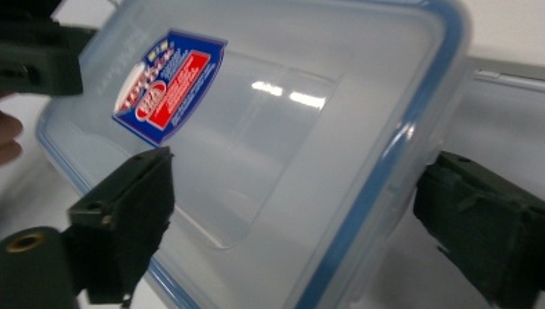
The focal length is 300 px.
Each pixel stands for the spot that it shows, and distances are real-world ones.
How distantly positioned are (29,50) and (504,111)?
0.720 feet

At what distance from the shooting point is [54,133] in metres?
0.162

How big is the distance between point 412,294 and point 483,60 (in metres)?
0.103

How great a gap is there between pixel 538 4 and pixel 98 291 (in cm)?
18.8

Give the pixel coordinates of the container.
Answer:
(269, 124)

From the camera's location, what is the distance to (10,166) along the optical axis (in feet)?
1.030

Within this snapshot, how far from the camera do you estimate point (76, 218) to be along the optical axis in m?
0.064

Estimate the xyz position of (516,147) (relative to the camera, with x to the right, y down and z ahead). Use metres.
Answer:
(0.099, -0.003, 0.125)

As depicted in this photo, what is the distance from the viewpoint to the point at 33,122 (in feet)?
1.080

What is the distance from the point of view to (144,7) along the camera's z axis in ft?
0.567

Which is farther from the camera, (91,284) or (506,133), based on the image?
(506,133)

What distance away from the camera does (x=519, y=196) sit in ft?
0.215

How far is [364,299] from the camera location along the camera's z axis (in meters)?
0.129

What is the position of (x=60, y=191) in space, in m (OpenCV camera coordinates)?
(-0.186, 0.033, 0.256)

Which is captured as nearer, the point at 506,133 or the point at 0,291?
the point at 0,291

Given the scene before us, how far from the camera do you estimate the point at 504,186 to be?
2.73 inches

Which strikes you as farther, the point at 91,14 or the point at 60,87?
the point at 91,14

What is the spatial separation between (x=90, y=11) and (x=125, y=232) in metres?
0.418
